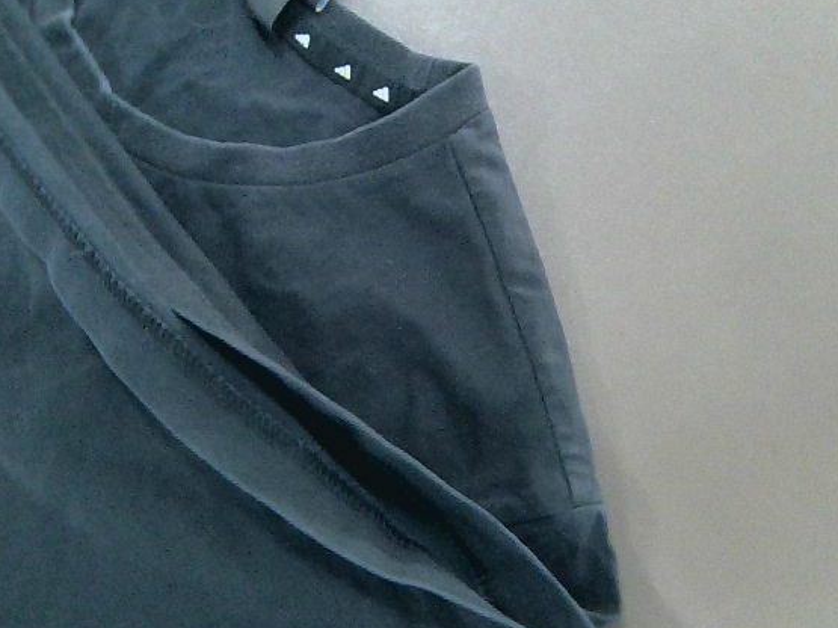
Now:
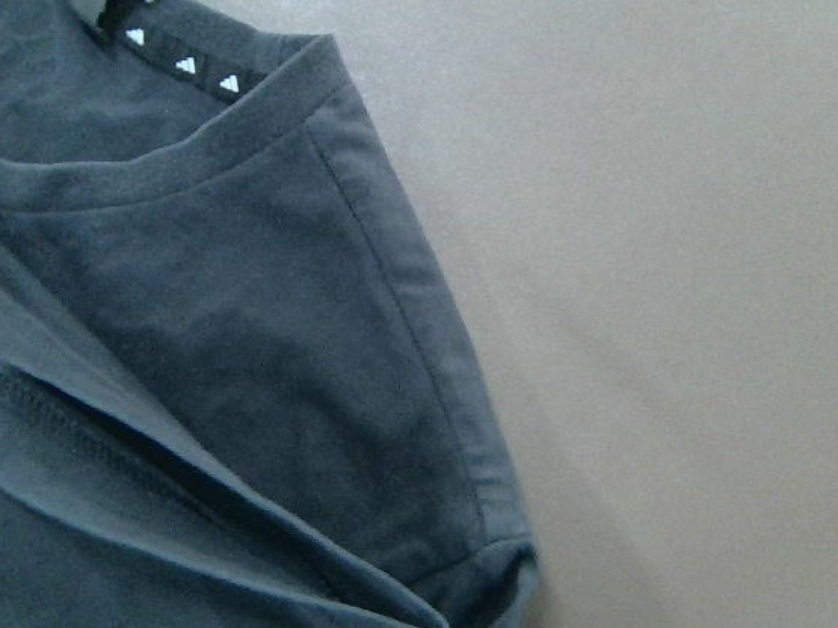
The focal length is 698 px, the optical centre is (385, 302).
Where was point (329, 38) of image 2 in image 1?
[476, 68]
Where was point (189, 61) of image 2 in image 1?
[346, 68]
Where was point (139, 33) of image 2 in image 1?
[306, 38]
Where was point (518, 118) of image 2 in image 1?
[625, 156]
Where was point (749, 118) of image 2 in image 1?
[821, 183]
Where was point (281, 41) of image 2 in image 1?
[431, 63]
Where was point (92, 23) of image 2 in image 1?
[268, 24]
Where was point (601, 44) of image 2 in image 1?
[704, 102]
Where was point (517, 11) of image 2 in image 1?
[634, 63]
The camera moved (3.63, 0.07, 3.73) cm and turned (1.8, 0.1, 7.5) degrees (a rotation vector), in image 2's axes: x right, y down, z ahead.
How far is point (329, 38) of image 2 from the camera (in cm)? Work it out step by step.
Same point in image 1: (476, 68)
Lens distortion: small
Corrected for the turn = (476, 68) rotated by (-1.8, -0.1, -7.5) degrees = (444, 82)
Parallax in x = 444 - 329 = 115 px
Pixels from centre = 444 - 385 = 59 px
Depth = (focal length × move right - pixels from centre × move ahead) / parallax = (698 × 3.63 - 59 × 3.73) / 115 = (2533.74 - 220.07) / 115 = 2313.67 / 115 = 20.1 cm
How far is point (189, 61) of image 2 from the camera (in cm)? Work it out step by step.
Same point in image 1: (346, 68)
Lens distortion: small
Corrected for the turn = (346, 68) rotated by (-1.8, -0.1, -7.5) degrees = (317, 99)
Parallax in x = 317 - 189 = 128 px
Pixels from centre = 317 - 385 = -68 px
Depth = (focal length × move right - pixels from centre × move ahead) / parallax = (698 × 3.63 - (-68) × 3.73) / 128 = (2533.74 - (-253.64)) / 128 = 2787.38 / 128 = 21.8 cm
